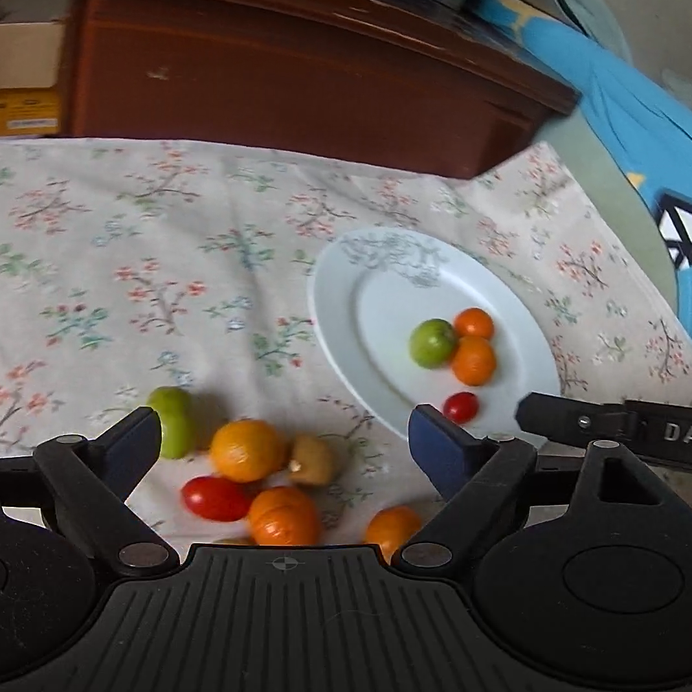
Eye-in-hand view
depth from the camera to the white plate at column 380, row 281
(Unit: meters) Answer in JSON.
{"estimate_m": 0.345}

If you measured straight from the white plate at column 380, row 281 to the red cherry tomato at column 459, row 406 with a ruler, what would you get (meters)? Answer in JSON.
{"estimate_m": 0.113}

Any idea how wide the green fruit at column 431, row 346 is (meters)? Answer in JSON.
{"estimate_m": 0.031}

